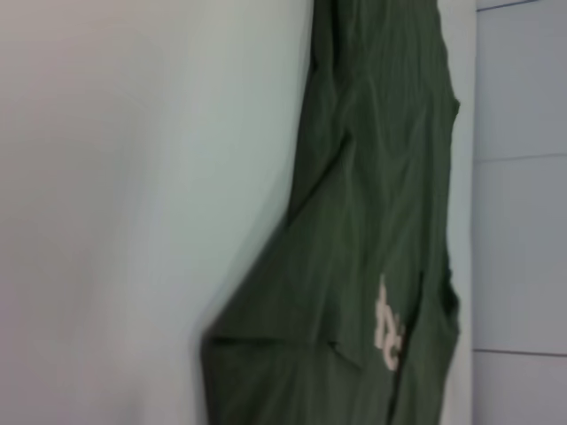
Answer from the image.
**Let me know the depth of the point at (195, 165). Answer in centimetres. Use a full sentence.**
The point at (195, 165) sits 20.5cm from the camera.

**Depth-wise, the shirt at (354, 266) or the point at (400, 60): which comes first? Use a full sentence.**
Checking the shirt at (354, 266) against the point at (400, 60), the one with less depth is the shirt at (354, 266).

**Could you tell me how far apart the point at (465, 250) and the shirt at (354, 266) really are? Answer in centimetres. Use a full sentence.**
The real-world distance between the point at (465, 250) and the shirt at (354, 266) is approximately 63.6cm.

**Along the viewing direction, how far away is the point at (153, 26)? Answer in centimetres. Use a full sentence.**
The camera sees the point at (153, 26) at a depth of 18.6cm.

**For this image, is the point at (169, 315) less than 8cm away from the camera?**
No

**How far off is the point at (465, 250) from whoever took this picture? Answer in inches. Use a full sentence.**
The point at (465, 250) sits 36.5in from the camera.

